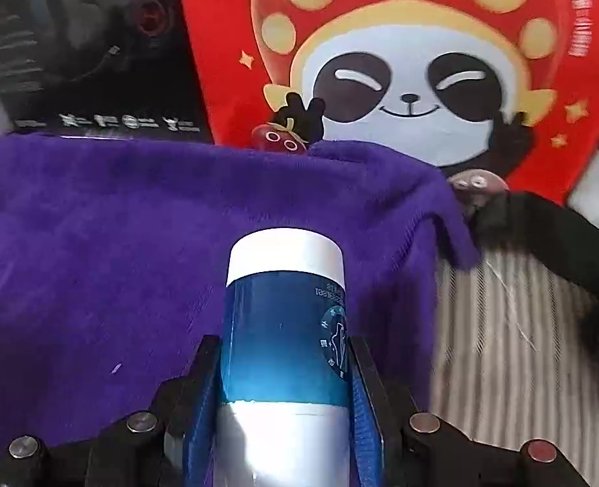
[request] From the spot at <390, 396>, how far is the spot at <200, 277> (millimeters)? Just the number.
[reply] 131
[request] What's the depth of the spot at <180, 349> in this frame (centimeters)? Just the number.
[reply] 17.4
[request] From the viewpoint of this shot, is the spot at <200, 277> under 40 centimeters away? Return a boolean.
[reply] True
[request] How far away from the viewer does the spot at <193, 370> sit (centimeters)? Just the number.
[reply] 9.6
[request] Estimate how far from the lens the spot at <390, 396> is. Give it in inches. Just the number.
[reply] 3.5
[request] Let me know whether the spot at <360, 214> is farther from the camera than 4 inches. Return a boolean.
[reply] True
